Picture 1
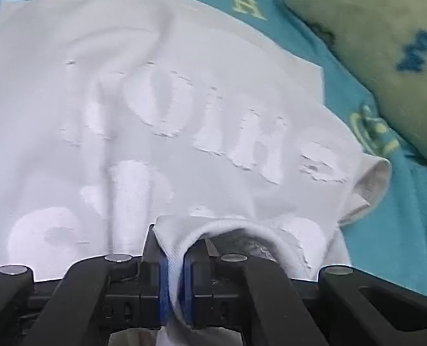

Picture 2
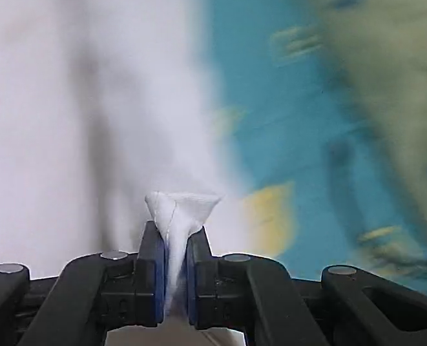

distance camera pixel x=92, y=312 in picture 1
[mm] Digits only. 80
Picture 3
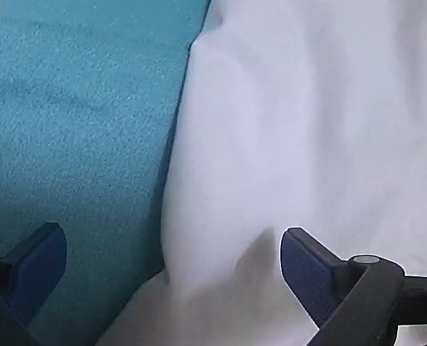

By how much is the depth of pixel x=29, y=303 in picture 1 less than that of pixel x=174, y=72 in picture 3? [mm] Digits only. 101
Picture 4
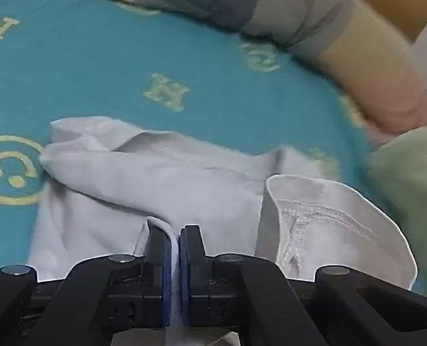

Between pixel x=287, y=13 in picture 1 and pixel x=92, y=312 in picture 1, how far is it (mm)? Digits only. 527
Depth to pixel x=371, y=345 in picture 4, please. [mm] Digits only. 72
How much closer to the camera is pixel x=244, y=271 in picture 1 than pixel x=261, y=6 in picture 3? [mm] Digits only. 104
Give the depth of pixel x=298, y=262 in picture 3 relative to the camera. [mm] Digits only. 135
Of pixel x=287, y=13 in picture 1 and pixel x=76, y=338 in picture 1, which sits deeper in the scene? pixel x=287, y=13 in picture 1
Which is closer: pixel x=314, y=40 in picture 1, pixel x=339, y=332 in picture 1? pixel x=339, y=332 in picture 1
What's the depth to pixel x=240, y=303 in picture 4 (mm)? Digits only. 98
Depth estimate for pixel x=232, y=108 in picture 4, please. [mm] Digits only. 533
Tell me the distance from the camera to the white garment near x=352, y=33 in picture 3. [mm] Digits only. 226
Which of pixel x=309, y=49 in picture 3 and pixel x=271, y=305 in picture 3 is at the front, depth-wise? pixel x=271, y=305 in picture 3
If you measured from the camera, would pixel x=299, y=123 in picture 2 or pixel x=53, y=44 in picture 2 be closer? pixel x=53, y=44 in picture 2
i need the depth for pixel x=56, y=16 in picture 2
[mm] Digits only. 348
